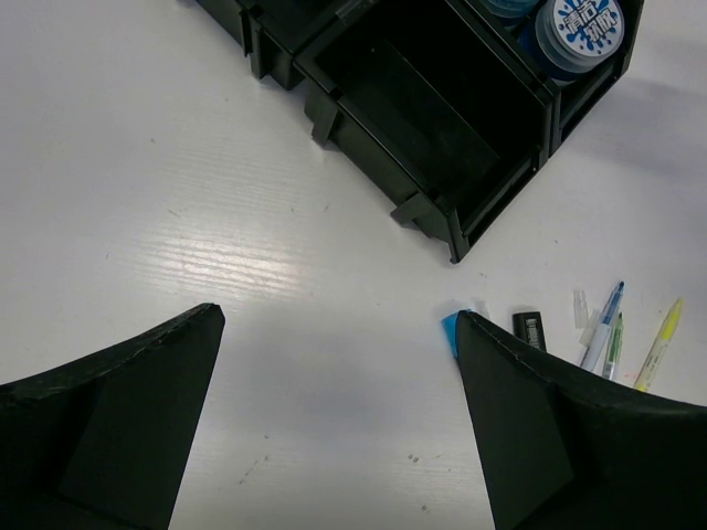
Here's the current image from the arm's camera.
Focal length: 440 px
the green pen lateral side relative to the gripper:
Right.
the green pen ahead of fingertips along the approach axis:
121 mm.
